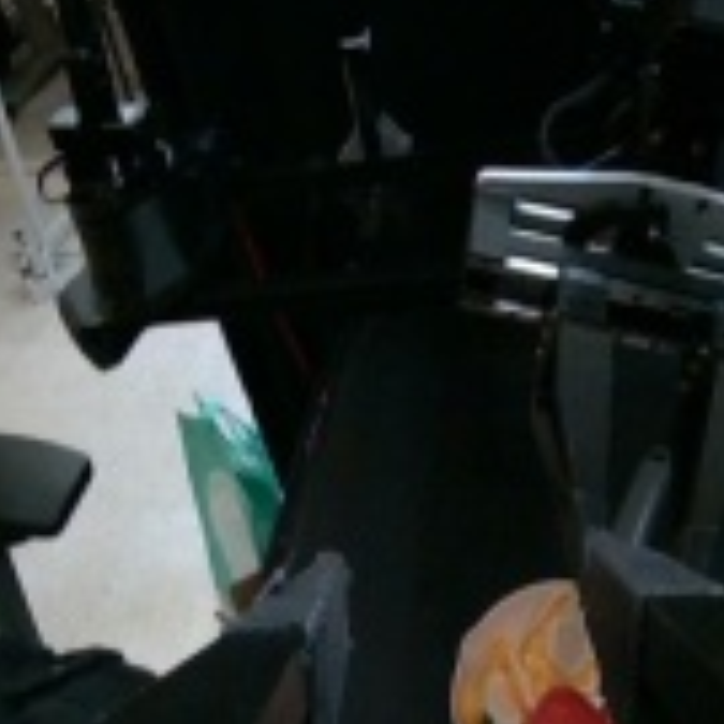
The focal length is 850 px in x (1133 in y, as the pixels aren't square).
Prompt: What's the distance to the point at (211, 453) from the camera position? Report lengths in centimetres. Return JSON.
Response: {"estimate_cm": 164.4}

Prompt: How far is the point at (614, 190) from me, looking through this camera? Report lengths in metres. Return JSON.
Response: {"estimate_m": 0.328}

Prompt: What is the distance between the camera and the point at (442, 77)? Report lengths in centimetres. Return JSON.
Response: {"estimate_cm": 89.7}

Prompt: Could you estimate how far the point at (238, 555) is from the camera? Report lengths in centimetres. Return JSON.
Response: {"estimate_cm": 168.5}

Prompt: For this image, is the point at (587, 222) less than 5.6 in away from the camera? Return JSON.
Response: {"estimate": false}

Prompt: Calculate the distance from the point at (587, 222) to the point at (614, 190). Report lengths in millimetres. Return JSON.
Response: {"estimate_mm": 14}

